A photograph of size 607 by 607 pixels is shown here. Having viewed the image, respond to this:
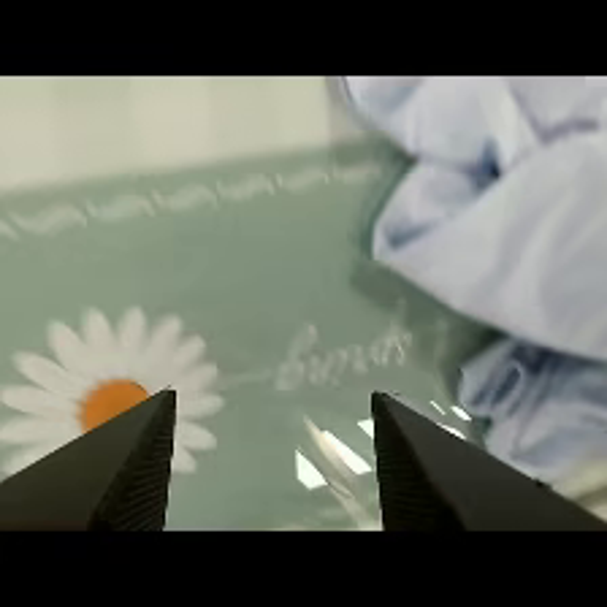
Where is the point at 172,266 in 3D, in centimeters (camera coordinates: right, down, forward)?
(-6.1, -2.6, 36.0)

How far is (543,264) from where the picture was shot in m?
0.434

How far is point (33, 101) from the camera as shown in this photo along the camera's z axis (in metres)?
0.324

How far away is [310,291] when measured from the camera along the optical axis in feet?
1.296

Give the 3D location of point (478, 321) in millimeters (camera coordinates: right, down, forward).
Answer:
(135, 5, 448)

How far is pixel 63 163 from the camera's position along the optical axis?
33.3 centimetres

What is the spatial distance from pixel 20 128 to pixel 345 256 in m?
0.194

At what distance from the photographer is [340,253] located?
0.399 meters

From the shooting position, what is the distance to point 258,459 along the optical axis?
0.400 m

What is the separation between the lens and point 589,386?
1.633 feet

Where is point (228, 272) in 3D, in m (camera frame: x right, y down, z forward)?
(-0.031, -0.024, 0.373)

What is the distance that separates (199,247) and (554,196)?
238 millimetres

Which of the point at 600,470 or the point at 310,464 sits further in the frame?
the point at 600,470

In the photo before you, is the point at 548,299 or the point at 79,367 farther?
the point at 548,299

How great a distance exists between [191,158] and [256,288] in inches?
3.24

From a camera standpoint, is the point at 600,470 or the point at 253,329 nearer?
the point at 253,329

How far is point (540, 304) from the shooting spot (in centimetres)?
44.0

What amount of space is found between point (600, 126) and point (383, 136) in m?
0.169

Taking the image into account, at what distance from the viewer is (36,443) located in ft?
1.129

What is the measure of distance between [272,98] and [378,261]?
0.118 metres

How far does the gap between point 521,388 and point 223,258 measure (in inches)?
9.62
